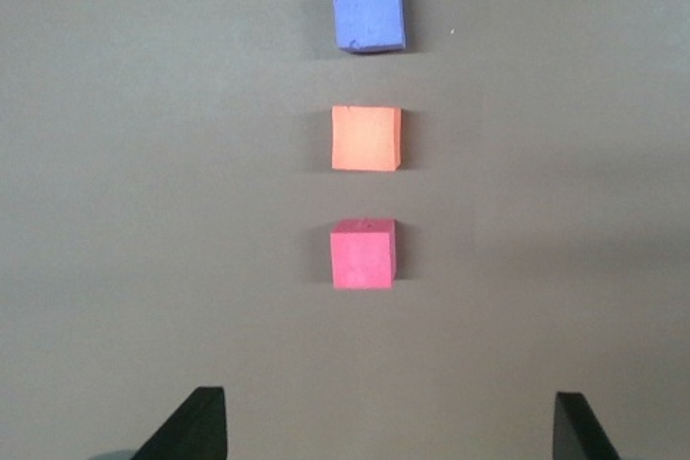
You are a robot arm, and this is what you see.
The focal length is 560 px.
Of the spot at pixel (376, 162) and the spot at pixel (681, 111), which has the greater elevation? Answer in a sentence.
Of the spot at pixel (376, 162) and the spot at pixel (681, 111), the spot at pixel (376, 162) is higher.
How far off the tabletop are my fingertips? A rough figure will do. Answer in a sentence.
To bring its tips level with the tabletop, the hand must descend 451 mm.
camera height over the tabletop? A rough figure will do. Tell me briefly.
The camera is 599 mm above the tabletop.
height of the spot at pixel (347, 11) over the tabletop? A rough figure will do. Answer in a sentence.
Measured up from the tabletop, the spot at pixel (347, 11) is at 58 mm.
